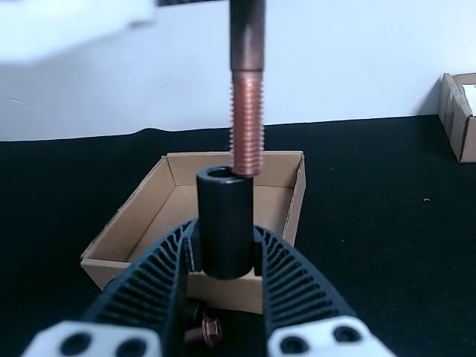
Input: In this image, which is closer: the copper bolt or the black table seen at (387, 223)? Format: JSON
Output: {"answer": "copper bolt"}
Input: Need the black sleeve's length. [m] A rough figure will do. Format: JSON
Output: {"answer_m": 0.04}
Input: Tell me the distance between the black table and the black sleeve seen at (223, 204). [m] A rough figure will do. Format: JSON
Output: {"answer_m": 0.22}
Input: Wider than 0.04 metres? I mean the black sleeve. Format: JSON
Output: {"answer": false}
Input: Camera distance of the black sleeve (m)? A rough figure will do. Format: JSON
Output: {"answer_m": 0.11}
